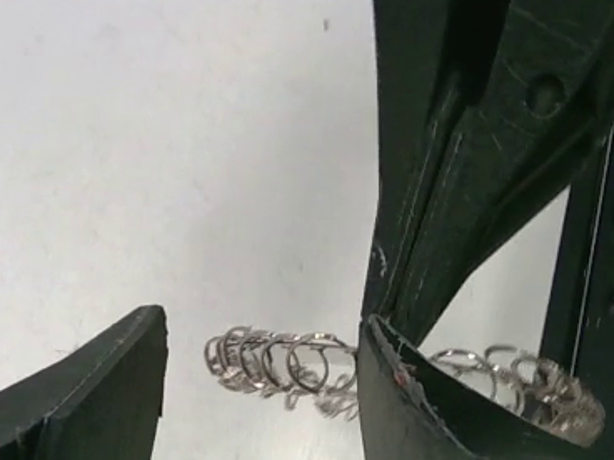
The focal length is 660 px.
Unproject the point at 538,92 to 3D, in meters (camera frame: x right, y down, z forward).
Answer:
(0.050, -0.030, 0.145)

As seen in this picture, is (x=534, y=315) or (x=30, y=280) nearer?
(x=534, y=315)

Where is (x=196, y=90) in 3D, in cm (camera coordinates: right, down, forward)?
(-10.4, -13.0, 61.4)

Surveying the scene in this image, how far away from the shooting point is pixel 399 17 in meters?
0.15

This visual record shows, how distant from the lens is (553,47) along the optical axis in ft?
0.45

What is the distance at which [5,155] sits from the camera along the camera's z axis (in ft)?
2.01

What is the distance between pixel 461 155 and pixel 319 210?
39.5 cm

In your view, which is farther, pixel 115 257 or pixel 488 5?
pixel 115 257

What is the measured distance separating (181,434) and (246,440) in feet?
0.17

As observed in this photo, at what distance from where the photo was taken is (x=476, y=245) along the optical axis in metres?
0.18

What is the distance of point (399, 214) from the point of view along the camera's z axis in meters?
0.17

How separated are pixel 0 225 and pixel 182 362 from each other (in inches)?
8.65

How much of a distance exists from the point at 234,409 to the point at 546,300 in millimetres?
252

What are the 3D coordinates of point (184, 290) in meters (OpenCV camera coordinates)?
(-0.102, 0.050, 0.539)

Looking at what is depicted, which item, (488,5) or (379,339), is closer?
(379,339)

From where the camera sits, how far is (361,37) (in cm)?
61.5

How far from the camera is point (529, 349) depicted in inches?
19.36

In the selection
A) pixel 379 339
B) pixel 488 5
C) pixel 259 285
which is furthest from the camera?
pixel 259 285

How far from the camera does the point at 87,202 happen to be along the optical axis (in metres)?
0.58

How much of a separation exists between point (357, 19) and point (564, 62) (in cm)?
51.2

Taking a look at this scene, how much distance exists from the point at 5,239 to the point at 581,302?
1.596 ft

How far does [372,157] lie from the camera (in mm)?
567

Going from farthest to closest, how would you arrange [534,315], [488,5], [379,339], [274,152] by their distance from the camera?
[274,152] > [534,315] > [488,5] > [379,339]
